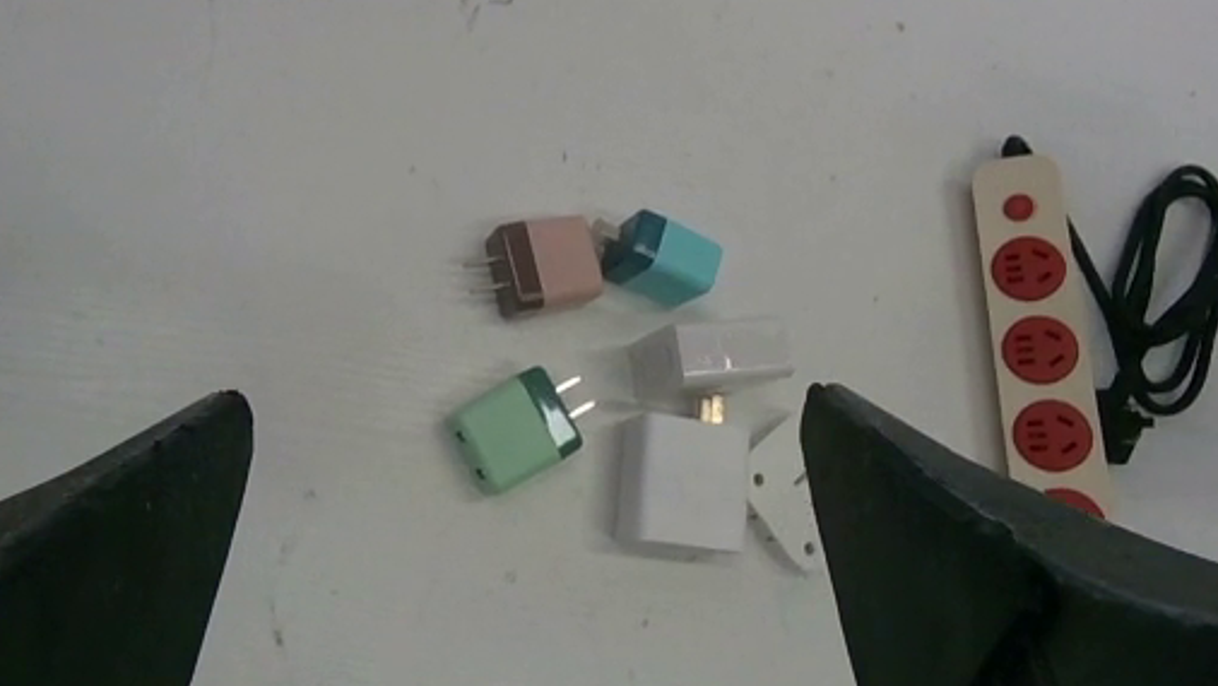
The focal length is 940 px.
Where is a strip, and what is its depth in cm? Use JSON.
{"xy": [1036, 343], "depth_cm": 49.3}
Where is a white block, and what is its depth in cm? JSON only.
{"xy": [682, 482], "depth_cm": 41.2}
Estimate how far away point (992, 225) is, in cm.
52.3
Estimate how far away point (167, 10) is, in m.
0.433
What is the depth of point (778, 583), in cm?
44.3
